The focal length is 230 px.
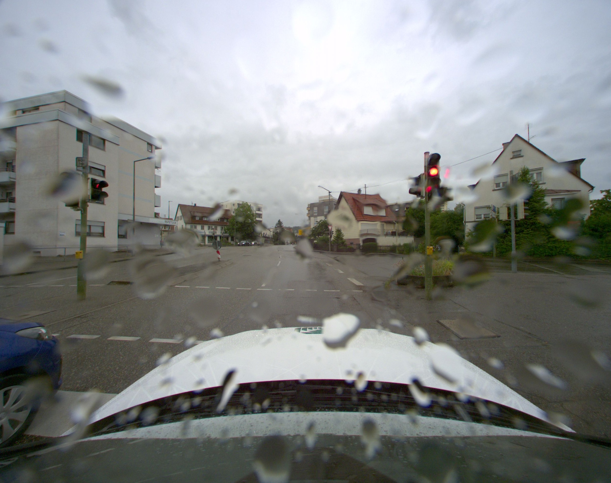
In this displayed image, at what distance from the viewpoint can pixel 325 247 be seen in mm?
33147

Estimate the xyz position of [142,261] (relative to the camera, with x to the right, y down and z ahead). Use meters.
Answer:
(-11.67, 1.50, 15.94)

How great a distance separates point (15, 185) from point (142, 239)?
37.1ft

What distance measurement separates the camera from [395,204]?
58755 millimetres

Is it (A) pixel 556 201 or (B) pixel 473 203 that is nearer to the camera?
(A) pixel 556 201

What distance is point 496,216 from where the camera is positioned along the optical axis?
19411 mm

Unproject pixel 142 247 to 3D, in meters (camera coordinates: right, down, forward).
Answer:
(-21.66, 0.87, 29.61)

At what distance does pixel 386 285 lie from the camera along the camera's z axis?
725cm

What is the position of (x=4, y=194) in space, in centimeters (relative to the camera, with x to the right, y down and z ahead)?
(-2924, -435, 2192)

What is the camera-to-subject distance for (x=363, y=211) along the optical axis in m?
33.7

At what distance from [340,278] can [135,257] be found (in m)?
17.5

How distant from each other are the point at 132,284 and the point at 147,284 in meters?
0.47

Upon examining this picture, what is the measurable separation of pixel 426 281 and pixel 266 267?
9192 mm

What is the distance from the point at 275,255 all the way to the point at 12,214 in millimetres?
25416

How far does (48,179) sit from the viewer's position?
797 inches

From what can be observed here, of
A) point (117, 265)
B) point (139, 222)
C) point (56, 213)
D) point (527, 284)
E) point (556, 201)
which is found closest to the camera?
point (527, 284)

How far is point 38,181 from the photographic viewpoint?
20.5m

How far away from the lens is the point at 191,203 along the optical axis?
75485 millimetres

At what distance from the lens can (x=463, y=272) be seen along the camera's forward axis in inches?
295

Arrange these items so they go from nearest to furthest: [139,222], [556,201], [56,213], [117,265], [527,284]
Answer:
[527,284] < [117,265] < [556,201] < [56,213] < [139,222]

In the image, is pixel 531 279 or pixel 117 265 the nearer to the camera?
pixel 531 279

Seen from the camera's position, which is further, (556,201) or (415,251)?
(556,201)

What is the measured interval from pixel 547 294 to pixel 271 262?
43.9 ft
